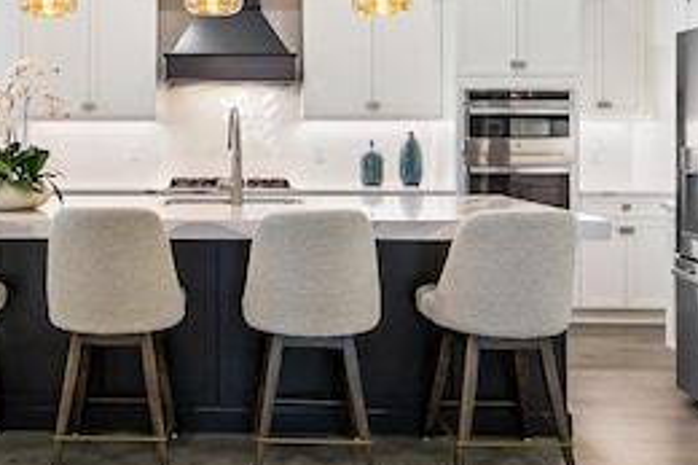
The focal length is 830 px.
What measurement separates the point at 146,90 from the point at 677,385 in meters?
3.56

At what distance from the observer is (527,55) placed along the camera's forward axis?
226 inches

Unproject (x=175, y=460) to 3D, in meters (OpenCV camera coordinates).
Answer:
(-0.67, 0.86, 3.21)

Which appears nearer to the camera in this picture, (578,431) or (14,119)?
(578,431)

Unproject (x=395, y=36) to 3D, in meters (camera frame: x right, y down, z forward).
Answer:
(0.31, -1.37, 5.81)

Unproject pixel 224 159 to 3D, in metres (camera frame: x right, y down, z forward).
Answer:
(-0.92, -0.54, 6.03)

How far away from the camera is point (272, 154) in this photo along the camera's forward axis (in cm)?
610

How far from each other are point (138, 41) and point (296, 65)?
3.72ft

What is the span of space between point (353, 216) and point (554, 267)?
2.37 feet

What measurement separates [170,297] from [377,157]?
319 cm

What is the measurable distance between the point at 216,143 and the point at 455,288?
3.33m

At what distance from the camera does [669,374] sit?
190 inches

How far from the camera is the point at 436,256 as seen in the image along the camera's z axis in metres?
3.58

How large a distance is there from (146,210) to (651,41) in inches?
170

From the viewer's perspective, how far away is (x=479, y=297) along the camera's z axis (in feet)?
10.1

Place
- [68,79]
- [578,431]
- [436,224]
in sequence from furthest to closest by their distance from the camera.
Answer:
[68,79] > [578,431] > [436,224]

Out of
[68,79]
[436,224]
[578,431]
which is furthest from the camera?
[68,79]

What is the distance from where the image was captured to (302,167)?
242 inches

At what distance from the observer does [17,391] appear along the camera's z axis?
3.39m

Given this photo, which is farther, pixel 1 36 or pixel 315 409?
pixel 1 36

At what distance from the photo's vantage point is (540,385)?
3.76 meters

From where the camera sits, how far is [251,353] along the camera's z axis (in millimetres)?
3501

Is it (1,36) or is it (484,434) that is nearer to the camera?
(484,434)
